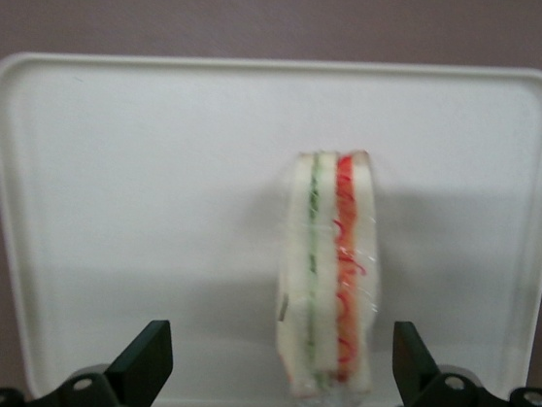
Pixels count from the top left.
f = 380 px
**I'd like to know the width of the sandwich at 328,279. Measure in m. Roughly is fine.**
roughly 0.06 meters

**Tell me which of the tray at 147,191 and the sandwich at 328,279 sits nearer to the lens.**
The sandwich is closer.

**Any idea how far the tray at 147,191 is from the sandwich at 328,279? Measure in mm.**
I get 145 millimeters.

